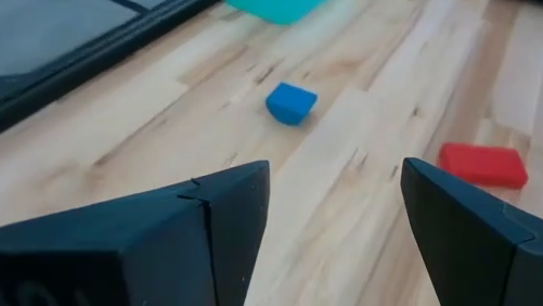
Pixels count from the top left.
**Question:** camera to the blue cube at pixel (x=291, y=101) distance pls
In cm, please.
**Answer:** Close to 31.7 centimeters.

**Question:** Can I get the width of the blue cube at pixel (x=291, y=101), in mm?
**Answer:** My estimate is 39 millimeters.

